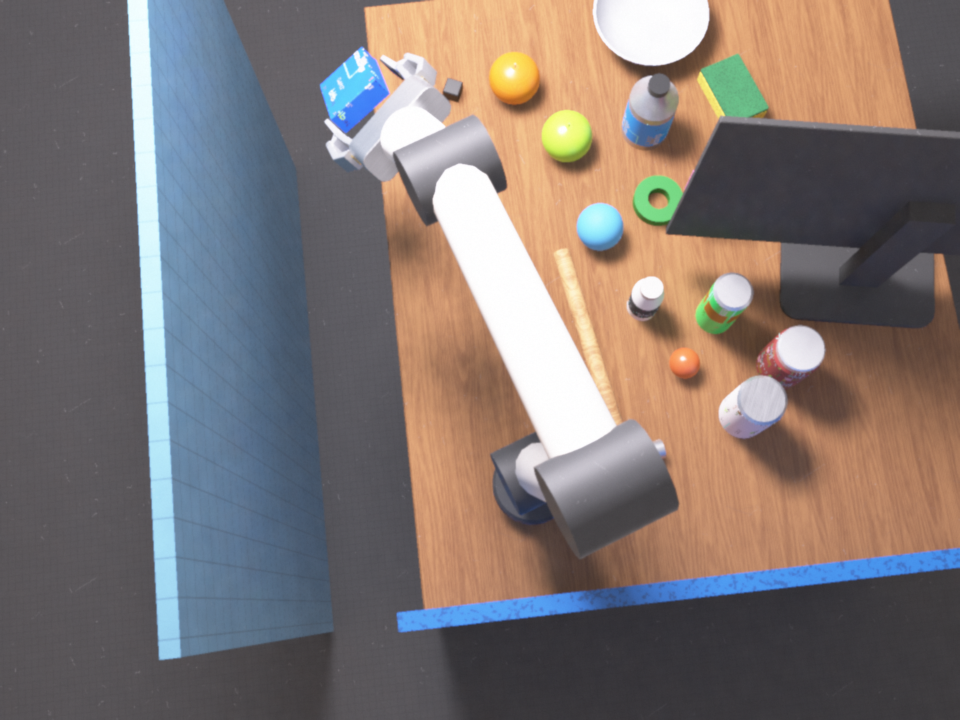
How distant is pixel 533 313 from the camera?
974 mm

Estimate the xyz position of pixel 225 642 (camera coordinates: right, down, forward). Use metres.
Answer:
(-0.281, 0.312, 1.218)

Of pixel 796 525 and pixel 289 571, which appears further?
pixel 289 571

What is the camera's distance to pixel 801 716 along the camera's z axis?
2045 mm

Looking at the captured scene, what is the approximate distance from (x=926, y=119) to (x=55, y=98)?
71.95 inches

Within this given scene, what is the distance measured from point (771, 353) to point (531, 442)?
38.1 cm

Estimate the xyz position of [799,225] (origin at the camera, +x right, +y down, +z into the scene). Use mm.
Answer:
(417, -175, 1438)

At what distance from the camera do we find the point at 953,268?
223.2cm

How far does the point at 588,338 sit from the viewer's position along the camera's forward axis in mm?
1552

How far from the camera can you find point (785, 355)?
1.451 metres

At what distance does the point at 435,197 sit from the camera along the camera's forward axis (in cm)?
108.7

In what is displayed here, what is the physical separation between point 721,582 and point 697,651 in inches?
38.02

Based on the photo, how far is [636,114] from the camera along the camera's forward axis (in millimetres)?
1547

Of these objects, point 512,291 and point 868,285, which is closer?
point 512,291

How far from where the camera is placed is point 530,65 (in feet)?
5.257

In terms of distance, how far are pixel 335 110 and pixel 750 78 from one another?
0.664 metres

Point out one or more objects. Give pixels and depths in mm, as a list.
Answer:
- bottle [650, 112]: 1533 mm
- jar [791, 356]: 1451 mm
